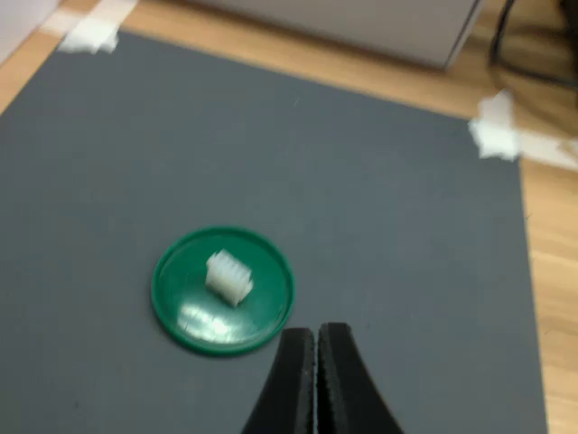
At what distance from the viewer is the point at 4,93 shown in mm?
424

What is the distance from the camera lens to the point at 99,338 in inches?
12.33

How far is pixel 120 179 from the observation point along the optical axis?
388 millimetres

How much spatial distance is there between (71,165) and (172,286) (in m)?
0.124

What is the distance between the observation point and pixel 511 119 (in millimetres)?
500

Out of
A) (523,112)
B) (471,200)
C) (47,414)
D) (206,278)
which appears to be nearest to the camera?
(47,414)

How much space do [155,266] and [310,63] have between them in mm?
262

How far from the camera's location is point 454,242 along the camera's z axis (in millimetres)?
398

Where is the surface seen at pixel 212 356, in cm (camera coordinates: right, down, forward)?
(-4.5, 7.9, 31.6)

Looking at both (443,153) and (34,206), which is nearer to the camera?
(34,206)

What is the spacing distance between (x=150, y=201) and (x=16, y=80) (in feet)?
0.529

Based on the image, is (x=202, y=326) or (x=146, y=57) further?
(x=146, y=57)

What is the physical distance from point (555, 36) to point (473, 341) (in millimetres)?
414

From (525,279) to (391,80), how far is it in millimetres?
221

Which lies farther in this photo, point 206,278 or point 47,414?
point 206,278

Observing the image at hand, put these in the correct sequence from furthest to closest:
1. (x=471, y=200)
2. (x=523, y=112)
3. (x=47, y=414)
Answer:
(x=523, y=112) → (x=471, y=200) → (x=47, y=414)

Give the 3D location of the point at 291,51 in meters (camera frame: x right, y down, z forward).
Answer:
(0.001, -0.156, 0.514)

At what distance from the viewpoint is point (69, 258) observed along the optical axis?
0.343 m

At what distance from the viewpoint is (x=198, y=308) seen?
0.330 meters

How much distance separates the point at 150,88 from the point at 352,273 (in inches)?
9.00

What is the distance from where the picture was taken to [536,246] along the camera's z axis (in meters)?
0.408

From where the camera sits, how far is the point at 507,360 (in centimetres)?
34.4

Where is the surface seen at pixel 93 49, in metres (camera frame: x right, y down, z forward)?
(-0.167, -0.144, 0.471)
